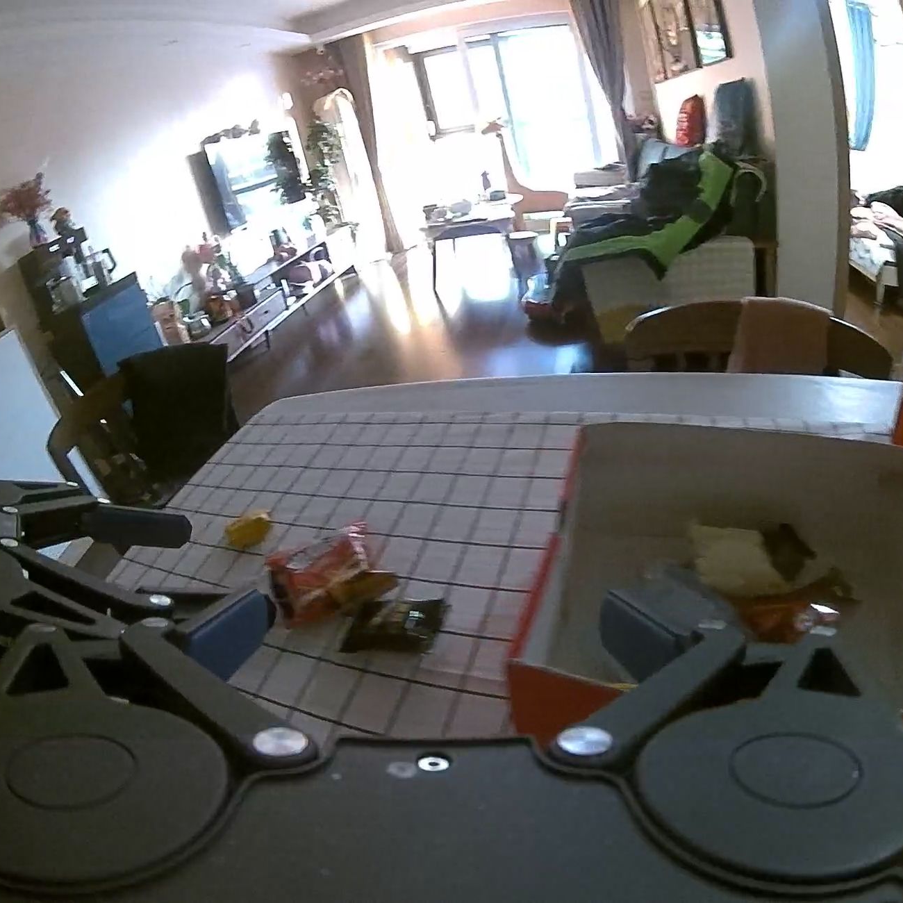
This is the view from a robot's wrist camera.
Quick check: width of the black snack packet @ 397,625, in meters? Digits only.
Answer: 0.04
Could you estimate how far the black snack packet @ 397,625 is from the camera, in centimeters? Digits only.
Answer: 35
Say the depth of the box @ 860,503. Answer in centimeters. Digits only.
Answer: 30
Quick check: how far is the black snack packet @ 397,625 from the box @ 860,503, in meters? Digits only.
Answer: 0.37
